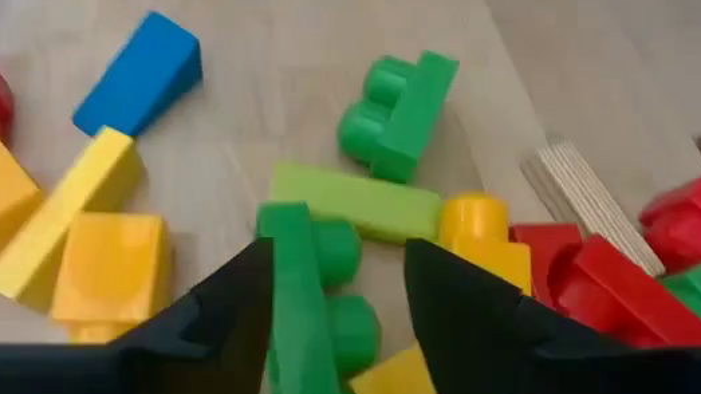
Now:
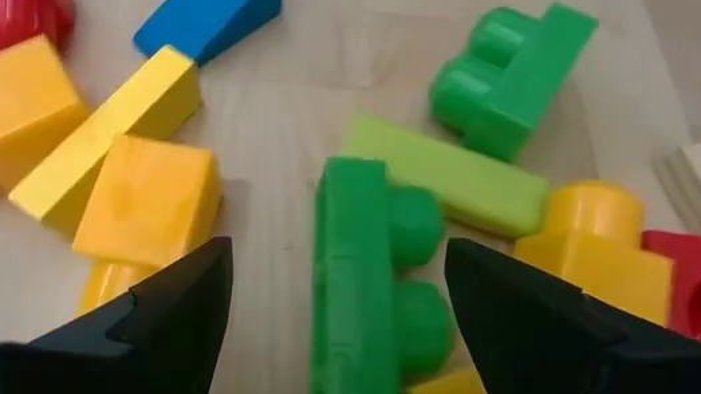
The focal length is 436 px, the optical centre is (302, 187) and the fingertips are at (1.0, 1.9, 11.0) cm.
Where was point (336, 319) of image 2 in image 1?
[283, 337]
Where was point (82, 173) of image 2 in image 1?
[47, 251]
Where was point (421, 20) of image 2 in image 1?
[324, 71]
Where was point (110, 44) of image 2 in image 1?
[51, 126]
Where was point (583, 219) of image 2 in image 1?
[466, 223]
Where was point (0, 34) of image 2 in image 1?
out of view
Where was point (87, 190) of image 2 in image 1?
[56, 265]
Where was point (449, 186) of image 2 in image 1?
[360, 212]
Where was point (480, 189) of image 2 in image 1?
[386, 210]
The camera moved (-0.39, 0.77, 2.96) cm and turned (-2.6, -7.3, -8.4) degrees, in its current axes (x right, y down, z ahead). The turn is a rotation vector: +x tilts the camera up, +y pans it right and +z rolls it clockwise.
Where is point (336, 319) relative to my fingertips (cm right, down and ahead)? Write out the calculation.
Same point in image 1: (283, 337)
Lens distortion: small
Corrected for the turn = (283, 337) rotated by (2.6, 7.3, 8.4) degrees = (318, 315)
Disparity in x = 318 - 336 = -18 px
Pixels from centre = 318 - 302 = 16 px
Depth = (focal length * move right - pixels from centre * move ahead) / disparity = (436 * (-0.39) - 16 * 2.96) / (-18) = (-170.04 - 47.36) / (-18) = -217.4 / (-18) = 12.1 cm
Right of the camera = (x - centre x) * depth / focal length = (336 - 302) * 12.1 / 436 = 0.9 cm
Down from the camera = (y - centre y) * depth / focal length = (319 - 187) * 12.1 / 436 = 3.7 cm
From the fingertips = (right, down, depth) - fingertips = (0.9, 3.7, 12.1) - (1.0, 1.9, 11.0) = (-0.1, 1.8, 1.1) cm
Between the fingers? no
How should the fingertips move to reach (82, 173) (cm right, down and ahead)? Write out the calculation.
Same point in image 1: (47, 251)
Lens distortion: small
Corrected for the turn = (47, 251) rotated by (2.6, 7.3, 8.4) degrees = (113, 196)
Disparity in x = 113 - 82 = 31 px
Pixels from centre = 113 - 302 = -189 px
Depth = (focal length * move right - pixels from centre * move ahead) / disparity = (436 * (-0.39) - (-189) * 2.96) / 31 = (-170.04 - (-559.44)) / 31 = 389.4 / 31 = 12.6 cm
Right of the camera = (x - centre x) * depth / focal length = (82 - 302) * 12.6 / 436 = -6.4 cm
Down from the camera = (y - centre y) * depth / focal length = (173 - 187) * 12.6 / 436 = -0.4 cm
From the fingertips = (right, down, depth) - fingertips = (-6.4, -0.4, 12.6) - (1.0, 1.9, 11.0) = (-7.4, -2.3, 1.6) cm
Between the fingers? no
